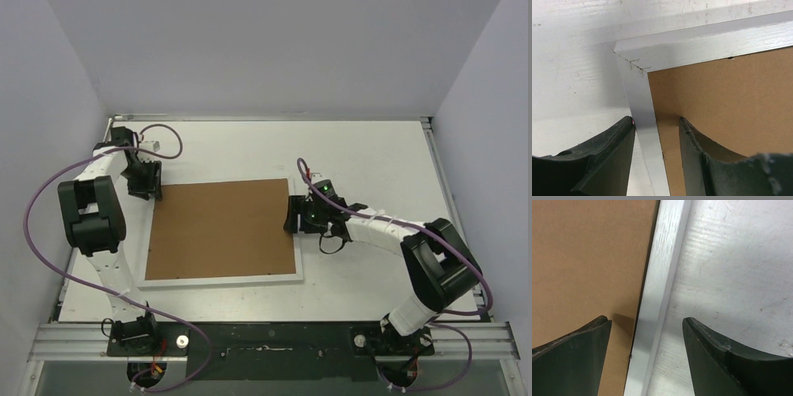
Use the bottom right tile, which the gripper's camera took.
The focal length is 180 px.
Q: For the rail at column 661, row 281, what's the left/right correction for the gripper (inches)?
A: right by 0.5 inches
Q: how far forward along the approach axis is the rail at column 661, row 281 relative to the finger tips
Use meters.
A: 0.025 meters
